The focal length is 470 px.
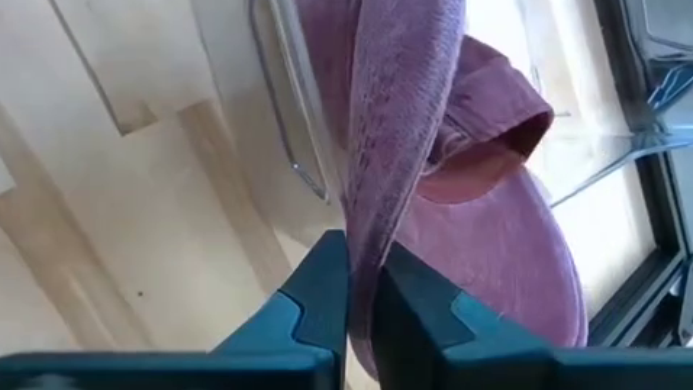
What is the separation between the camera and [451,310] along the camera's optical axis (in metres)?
0.069

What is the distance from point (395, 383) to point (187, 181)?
0.161 metres

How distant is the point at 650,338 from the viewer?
0.417 metres

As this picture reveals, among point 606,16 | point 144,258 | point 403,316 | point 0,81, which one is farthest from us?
point 606,16

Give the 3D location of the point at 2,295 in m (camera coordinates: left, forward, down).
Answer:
(0.136, 0.179, 0.040)

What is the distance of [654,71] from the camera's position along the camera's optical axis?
397 mm

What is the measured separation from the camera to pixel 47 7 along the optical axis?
18.0 cm

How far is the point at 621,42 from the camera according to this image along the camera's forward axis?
0.388 m

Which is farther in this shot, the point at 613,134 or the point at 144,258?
the point at 613,134

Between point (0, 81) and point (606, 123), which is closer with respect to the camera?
point (0, 81)

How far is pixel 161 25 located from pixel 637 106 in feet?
1.245

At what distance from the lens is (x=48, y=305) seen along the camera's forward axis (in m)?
0.188

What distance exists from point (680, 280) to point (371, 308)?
1.470ft

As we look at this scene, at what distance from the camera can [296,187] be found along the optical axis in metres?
0.245

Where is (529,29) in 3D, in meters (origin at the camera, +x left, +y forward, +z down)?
(-0.129, 0.335, -0.117)

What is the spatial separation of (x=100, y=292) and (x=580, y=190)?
342mm

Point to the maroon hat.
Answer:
(438, 164)

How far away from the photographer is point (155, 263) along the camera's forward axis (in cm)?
20.9
